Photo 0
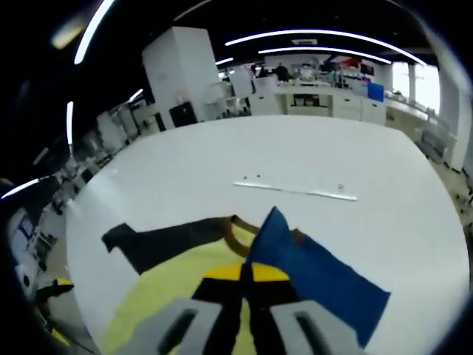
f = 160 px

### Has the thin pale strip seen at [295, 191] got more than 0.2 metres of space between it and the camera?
Yes

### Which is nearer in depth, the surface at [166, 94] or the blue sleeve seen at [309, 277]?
The blue sleeve seen at [309, 277]

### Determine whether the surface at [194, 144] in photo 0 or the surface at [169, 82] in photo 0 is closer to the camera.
The surface at [194, 144] in photo 0

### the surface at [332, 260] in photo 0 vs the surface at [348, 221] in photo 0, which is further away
The surface at [348, 221] in photo 0

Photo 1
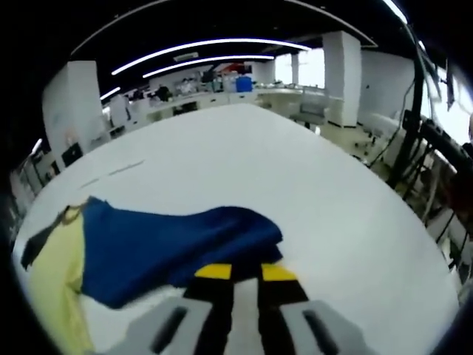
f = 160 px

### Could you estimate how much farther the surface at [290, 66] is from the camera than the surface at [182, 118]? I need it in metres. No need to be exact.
3.59 metres

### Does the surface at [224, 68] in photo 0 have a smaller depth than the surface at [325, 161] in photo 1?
No

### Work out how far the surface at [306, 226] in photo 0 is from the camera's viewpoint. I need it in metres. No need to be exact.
0.25 metres

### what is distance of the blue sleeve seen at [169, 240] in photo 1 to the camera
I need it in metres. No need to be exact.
0.14 metres

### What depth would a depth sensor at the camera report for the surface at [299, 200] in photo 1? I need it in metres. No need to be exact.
0.18 metres

